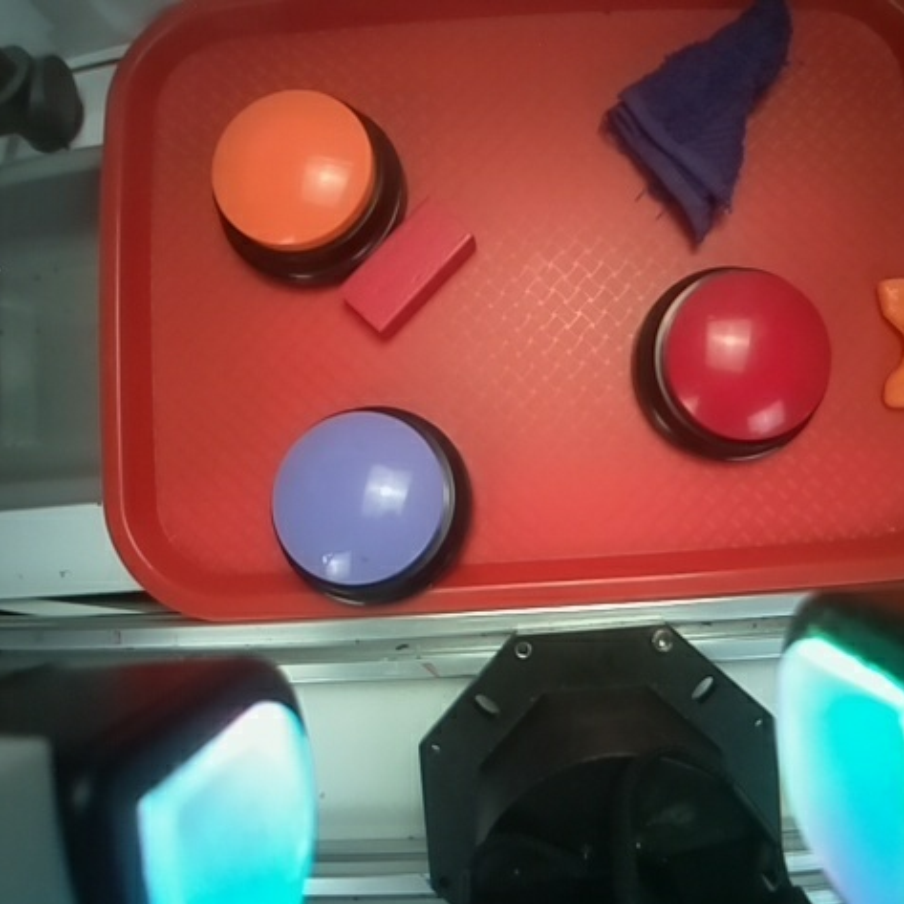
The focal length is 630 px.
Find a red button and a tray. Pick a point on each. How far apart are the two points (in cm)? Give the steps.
Red button: at (740, 358), depth ~ 26.2 cm
Tray: at (541, 538), depth ~ 29.3 cm
Difference in the image plane ~ 11.4 cm
Depth difference = 29.3 - 26.2 = 3.1 cm
Distance = sqrt(difference in the image plane**2 + depth difference**2) = sqrt(11.4**2 + 3.1**2) = 11.8 cm
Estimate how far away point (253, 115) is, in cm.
26.3
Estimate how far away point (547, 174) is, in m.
0.299
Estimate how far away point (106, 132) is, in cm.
28.3
